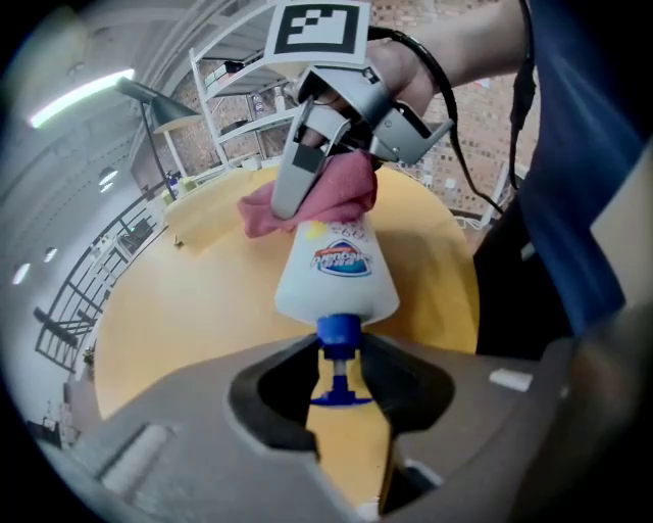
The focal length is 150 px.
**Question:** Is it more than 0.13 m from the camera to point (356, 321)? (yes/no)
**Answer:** no

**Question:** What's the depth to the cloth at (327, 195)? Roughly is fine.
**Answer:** 0.13 m

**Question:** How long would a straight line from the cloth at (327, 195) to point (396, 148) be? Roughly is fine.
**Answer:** 0.07 m

